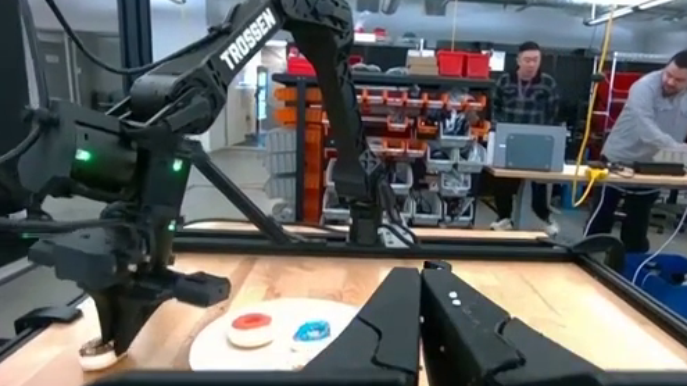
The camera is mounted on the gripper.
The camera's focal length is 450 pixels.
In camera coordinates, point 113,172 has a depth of 38.2 centimetres.
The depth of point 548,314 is 55.5 centimetres.
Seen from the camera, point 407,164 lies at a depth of 224.8 centimetres.
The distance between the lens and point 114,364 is 44.0 centimetres.
